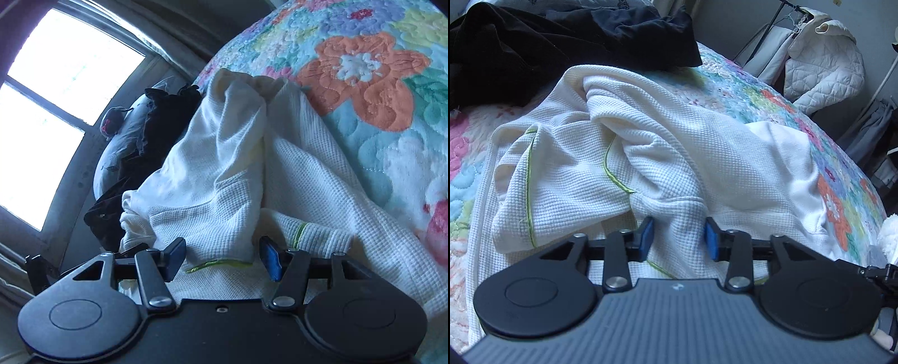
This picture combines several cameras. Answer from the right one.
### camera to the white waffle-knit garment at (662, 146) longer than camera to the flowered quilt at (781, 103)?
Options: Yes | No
No

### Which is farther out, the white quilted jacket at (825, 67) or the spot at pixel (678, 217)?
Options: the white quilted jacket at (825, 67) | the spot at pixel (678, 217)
the white quilted jacket at (825, 67)

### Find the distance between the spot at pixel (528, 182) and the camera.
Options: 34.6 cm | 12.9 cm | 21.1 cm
12.9 cm

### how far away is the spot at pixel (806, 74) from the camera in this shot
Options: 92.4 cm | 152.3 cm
92.4 cm

